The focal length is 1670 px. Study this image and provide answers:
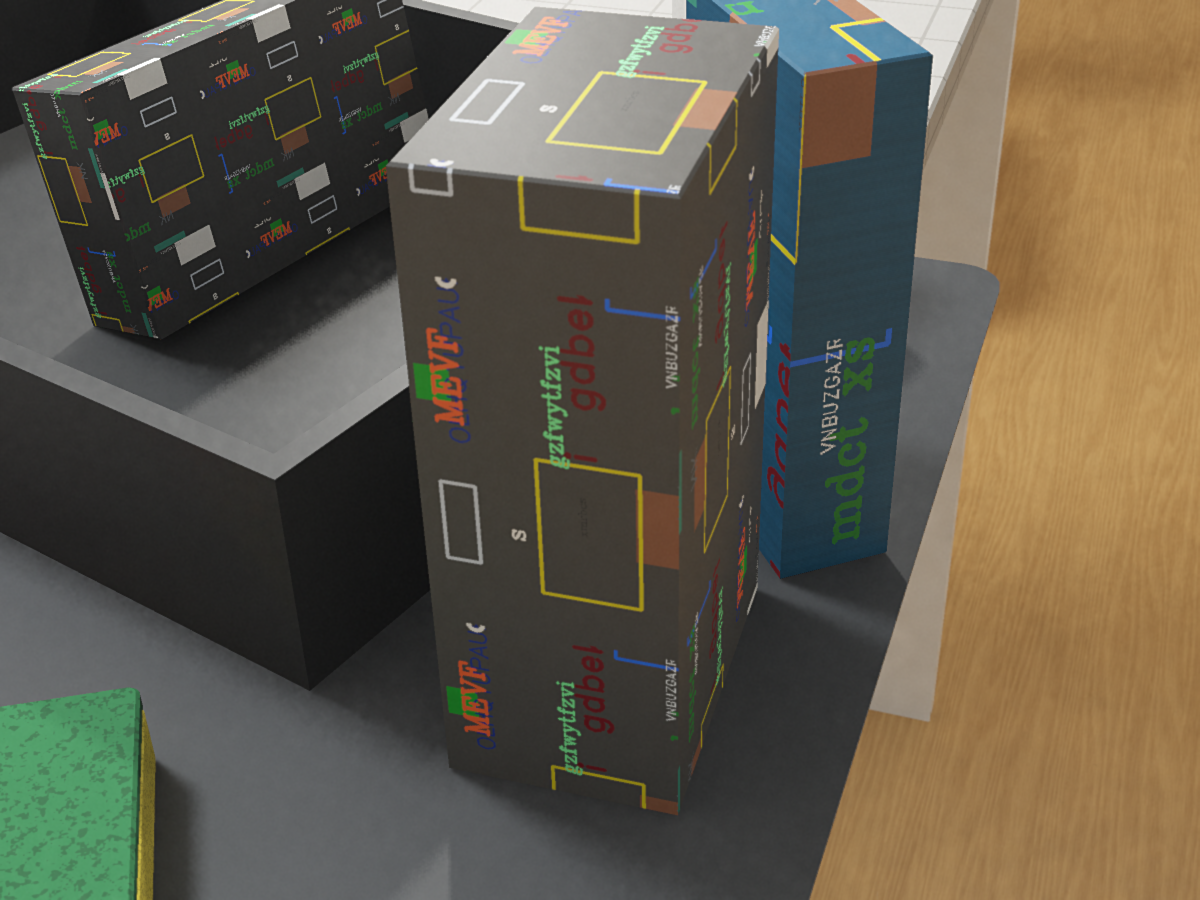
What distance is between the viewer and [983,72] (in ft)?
3.537

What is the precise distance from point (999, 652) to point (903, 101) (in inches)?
43.29

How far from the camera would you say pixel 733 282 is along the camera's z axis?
0.403 meters

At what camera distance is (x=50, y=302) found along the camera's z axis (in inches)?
26.21

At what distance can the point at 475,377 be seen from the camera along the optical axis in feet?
1.233

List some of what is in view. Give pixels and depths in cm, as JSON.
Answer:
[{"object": "box", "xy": [591, 389], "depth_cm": 36.8}]

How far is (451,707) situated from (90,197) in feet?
0.898

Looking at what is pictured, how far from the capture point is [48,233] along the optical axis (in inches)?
28.16

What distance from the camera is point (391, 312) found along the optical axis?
0.653 meters

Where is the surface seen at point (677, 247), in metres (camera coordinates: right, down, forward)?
(0.016, -0.041, 0.342)

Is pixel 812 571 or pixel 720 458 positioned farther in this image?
pixel 812 571

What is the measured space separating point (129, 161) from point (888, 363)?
0.290 m

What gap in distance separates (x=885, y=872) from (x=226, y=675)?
0.883 m

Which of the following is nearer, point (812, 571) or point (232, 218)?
point (812, 571)

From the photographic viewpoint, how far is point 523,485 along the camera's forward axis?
1.278 feet

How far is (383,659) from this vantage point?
49.1 cm

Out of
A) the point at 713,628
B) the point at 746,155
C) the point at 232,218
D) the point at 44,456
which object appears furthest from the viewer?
the point at 232,218

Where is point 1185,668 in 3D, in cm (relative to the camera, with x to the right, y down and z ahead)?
(50.7, 18.9, 144.5)
